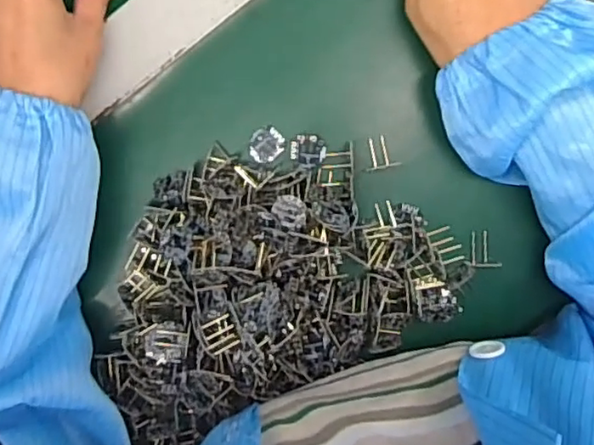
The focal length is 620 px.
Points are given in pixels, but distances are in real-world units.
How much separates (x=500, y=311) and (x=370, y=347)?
0.095m

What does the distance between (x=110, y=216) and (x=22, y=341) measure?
0.105 metres

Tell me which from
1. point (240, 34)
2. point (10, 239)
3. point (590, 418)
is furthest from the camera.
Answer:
point (240, 34)

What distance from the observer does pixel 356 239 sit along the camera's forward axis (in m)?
0.424

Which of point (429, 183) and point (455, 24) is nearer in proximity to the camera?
point (455, 24)

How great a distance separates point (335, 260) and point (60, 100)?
7.93 inches

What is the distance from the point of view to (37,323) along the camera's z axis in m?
0.371

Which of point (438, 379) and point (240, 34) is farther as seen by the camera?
point (240, 34)

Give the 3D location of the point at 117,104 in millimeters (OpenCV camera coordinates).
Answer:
(-121, -80, 421)

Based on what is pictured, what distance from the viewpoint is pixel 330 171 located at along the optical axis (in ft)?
1.393

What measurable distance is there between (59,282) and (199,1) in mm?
200

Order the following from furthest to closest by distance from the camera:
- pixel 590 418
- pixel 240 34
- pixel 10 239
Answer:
pixel 240 34, pixel 10 239, pixel 590 418

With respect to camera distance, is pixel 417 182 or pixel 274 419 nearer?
pixel 274 419

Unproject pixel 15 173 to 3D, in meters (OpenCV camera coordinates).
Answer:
(-0.157, -0.027, 0.349)

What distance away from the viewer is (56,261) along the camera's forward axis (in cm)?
36.8

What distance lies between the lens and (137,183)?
1.410ft

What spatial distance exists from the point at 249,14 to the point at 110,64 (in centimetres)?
9.9

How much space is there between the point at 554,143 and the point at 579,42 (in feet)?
0.183

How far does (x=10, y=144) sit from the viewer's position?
0.350m

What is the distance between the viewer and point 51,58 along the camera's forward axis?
0.365 metres

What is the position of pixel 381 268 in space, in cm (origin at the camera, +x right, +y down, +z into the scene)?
(5.6, 3.1, 41.9)

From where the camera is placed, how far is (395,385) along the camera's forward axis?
0.372 meters

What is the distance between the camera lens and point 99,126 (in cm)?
42.3
